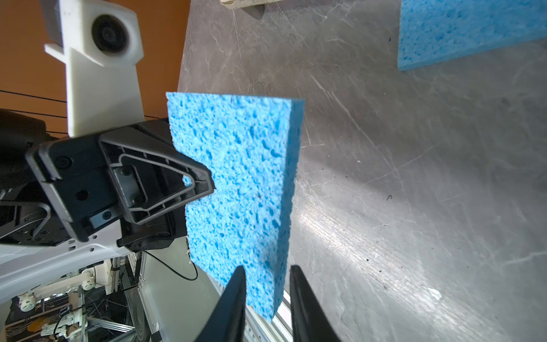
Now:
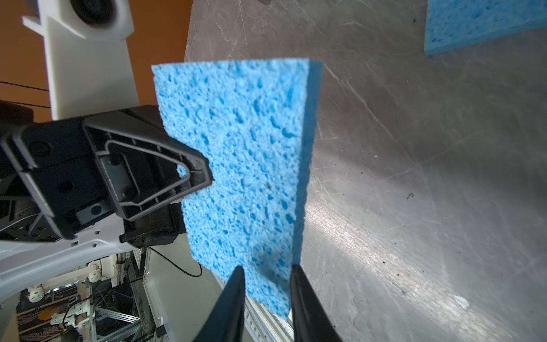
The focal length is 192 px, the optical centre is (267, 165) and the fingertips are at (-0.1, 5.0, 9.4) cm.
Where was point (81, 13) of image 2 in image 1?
[100, 44]
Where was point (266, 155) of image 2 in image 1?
[258, 170]
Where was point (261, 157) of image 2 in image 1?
[254, 171]
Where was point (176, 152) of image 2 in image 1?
[182, 165]
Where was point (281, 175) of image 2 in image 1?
[269, 187]
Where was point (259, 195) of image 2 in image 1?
[252, 203]
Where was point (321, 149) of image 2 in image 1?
[309, 155]
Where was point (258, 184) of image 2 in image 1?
[251, 193]
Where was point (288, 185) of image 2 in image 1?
[274, 196]
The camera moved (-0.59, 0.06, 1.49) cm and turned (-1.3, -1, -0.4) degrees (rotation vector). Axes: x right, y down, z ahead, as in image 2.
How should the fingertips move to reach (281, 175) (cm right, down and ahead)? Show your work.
In image 1: (269, 187)
Lens distortion: small
Corrected for the turn = (269, 187) rotated by (1.3, 1, 0.4) degrees = (272, 183)
Parallax in x = 272 - 281 = -9 px, too small to triangulate
Depth ≈ 8.1 cm
Right of the camera = (x - centre x) * depth / focal length = (281 - 267) * 8.1 / 192 = 0.6 cm
Down from the camera = (y - centre y) * depth / focal length = (175 - 165) * 8.1 / 192 = 0.4 cm
Offset = (right, down, depth) - fingertips = (0.6, 0.4, 8.1) - (-0.1, 5.0, 9.4) = (0.7, -4.6, -1.3) cm
Between the fingers? no
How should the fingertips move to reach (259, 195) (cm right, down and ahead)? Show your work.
In image 1: (252, 203)
Lens distortion: small
Corrected for the turn = (252, 203) rotated by (1.3, 1, 0.4) degrees = (255, 198)
Parallax in x = 255 - 259 = -4 px, too small to triangulate
Depth ≈ 9.2 cm
Right of the camera = (x - centre x) * depth / focal length = (259 - 267) * 9.2 / 192 = -0.4 cm
Down from the camera = (y - centre y) * depth / focal length = (195 - 165) * 9.2 / 192 = 1.4 cm
Offset = (right, down, depth) - fingertips = (-0.4, 1.4, 9.2) - (-0.1, 5.0, 9.4) = (-0.3, -3.6, -0.2) cm
Between the fingers? no
